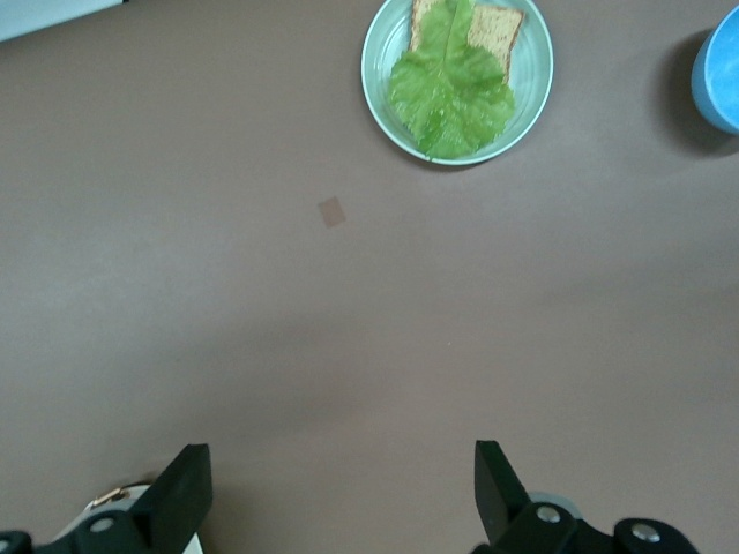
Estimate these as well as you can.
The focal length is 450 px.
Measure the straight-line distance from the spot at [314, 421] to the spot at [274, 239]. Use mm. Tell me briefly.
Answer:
Somewhere around 219 mm.
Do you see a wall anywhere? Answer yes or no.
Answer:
no
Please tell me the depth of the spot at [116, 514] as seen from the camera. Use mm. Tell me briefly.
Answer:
108 mm from the camera.
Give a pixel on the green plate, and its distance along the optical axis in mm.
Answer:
[531, 69], 474 mm
